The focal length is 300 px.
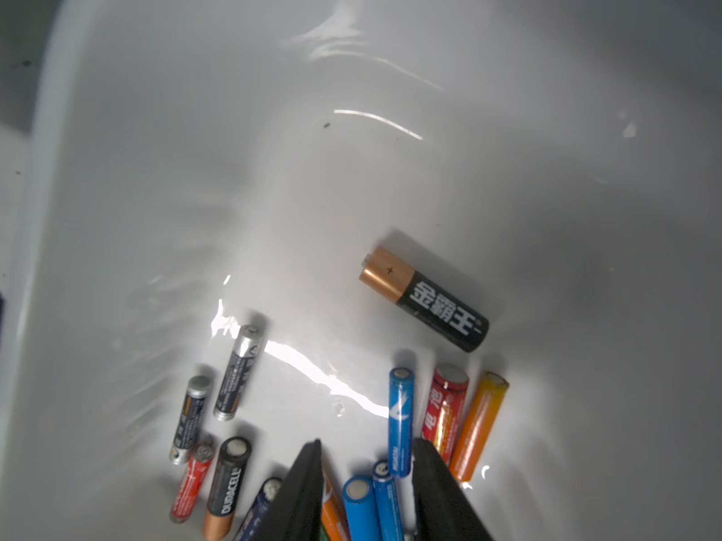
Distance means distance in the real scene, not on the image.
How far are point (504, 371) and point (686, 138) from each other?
0.304ft

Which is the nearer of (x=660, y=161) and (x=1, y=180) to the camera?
(x=660, y=161)

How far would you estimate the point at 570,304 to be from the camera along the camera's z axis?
0.114m

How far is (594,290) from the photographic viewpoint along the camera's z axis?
0.112m

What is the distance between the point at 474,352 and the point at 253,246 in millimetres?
99

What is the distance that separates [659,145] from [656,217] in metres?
0.021

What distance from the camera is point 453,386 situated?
0.392 feet

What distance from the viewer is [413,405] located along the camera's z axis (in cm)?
13.1

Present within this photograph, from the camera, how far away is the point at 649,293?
0.358 feet

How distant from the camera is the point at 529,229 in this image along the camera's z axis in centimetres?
11.0

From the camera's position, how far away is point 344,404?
13.5 centimetres

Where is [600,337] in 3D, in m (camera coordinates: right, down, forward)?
(0.090, 0.024, 0.115)

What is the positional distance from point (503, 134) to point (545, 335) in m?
0.071

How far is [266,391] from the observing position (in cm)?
14.0

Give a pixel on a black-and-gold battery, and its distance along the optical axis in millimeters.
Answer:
(426, 299), 108 millimeters

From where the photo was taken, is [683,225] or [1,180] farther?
[1,180]

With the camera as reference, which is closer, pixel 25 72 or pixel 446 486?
pixel 446 486

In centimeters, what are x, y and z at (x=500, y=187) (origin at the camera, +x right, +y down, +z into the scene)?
(4.9, -2.7, 10.8)
